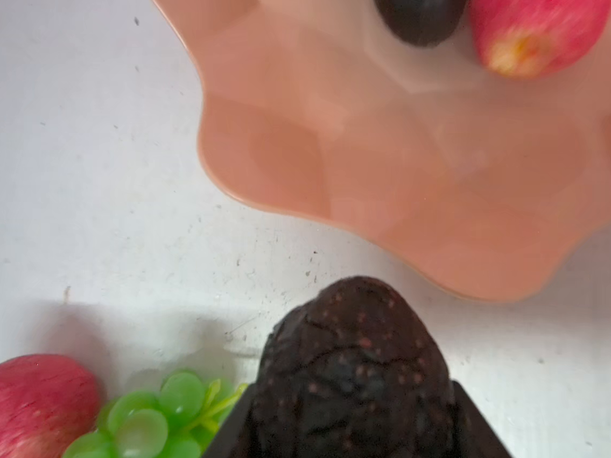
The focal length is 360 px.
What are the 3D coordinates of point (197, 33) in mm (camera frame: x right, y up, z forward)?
(-44, 77, 151)

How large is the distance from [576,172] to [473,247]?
5.6 centimetres

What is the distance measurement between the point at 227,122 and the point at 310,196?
4.3cm

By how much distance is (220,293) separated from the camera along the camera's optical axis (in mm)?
202

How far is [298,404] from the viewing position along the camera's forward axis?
76 mm

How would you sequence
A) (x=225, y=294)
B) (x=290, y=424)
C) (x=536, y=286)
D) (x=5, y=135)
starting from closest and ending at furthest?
(x=290, y=424)
(x=536, y=286)
(x=225, y=294)
(x=5, y=135)

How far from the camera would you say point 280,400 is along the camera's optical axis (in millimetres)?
79

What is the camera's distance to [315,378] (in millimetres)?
77

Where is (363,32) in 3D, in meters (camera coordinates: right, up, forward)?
(0.031, 0.098, 0.181)

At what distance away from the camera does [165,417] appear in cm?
16.4

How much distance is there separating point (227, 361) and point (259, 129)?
0.380 feet

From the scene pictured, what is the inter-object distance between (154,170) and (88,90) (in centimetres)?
6.4

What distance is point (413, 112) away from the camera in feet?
0.564

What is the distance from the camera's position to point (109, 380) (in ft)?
0.706

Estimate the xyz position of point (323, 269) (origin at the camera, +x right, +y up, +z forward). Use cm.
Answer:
(1.0, -1.9, 19.0)

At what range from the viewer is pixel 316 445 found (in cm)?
7.4

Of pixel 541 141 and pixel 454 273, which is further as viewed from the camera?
pixel 541 141

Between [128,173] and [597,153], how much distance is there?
23.2 centimetres

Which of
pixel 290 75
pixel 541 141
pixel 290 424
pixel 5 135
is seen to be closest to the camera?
pixel 290 424

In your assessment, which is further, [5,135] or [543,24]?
[5,135]

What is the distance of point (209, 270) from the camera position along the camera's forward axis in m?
0.204

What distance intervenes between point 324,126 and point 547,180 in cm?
9.8
